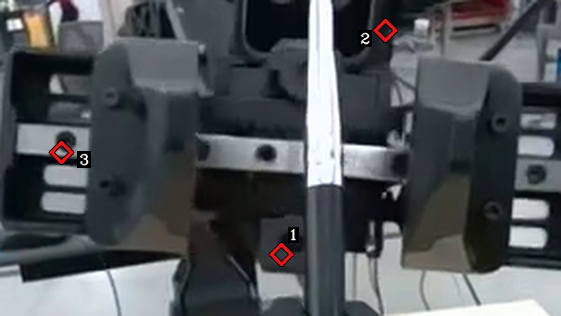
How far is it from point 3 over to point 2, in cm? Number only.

11.4

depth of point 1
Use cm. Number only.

20.9

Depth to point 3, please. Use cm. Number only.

19.6

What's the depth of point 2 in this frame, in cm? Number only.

22.3

